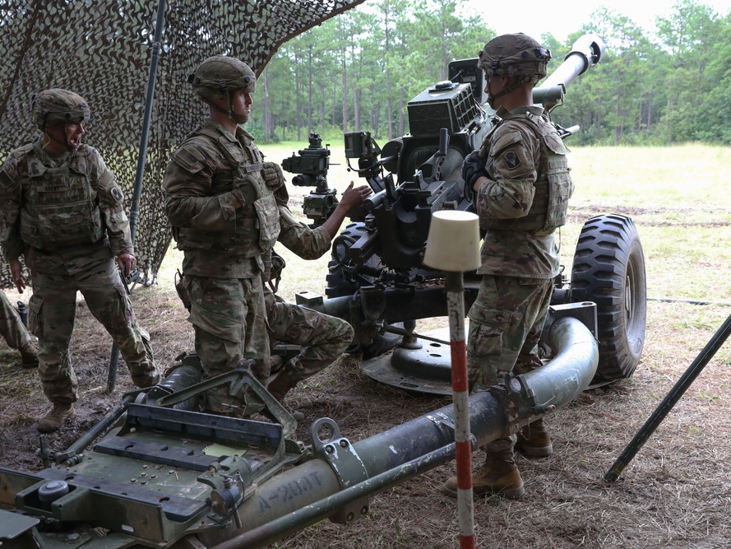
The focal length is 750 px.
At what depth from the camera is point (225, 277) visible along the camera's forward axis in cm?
358

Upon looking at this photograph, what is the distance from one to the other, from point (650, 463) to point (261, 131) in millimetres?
32124

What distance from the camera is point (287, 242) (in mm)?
4074

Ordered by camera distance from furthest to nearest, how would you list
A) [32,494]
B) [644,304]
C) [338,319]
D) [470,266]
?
[644,304], [338,319], [32,494], [470,266]

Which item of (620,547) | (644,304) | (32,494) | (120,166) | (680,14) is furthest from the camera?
(680,14)

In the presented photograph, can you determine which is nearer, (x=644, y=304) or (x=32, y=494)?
(x=32, y=494)

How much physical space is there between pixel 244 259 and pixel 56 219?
57.8 inches

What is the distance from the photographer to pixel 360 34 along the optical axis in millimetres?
31659

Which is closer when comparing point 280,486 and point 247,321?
point 280,486

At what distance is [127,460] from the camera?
8.36ft

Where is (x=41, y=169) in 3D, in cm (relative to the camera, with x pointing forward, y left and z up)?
(437, 189, 61)

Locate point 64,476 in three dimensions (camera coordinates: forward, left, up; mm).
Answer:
(2366, 949, -638)

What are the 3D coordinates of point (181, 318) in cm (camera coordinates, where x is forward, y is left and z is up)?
(715, 176, -42)

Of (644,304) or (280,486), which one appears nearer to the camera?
(280,486)

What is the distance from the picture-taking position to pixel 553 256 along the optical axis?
3.55 m

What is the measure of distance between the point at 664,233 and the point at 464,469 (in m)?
9.63

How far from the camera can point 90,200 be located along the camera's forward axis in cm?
446

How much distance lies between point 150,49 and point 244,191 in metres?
3.48

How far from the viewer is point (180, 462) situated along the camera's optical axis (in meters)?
2.46

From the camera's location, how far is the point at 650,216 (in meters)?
12.4

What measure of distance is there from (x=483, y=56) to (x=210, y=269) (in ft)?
5.33

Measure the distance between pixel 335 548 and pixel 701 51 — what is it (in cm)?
3771

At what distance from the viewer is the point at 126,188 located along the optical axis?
271 inches
